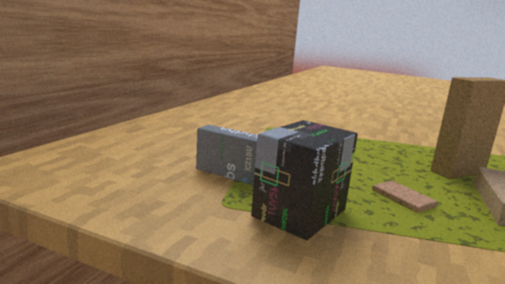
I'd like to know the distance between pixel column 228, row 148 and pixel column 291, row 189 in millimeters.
108 mm
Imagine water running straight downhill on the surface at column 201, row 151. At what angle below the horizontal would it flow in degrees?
90°
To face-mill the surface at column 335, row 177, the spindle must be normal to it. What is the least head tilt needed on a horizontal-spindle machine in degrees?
0°
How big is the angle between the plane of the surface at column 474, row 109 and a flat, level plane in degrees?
90°
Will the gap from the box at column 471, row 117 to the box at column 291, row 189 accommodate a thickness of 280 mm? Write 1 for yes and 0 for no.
0
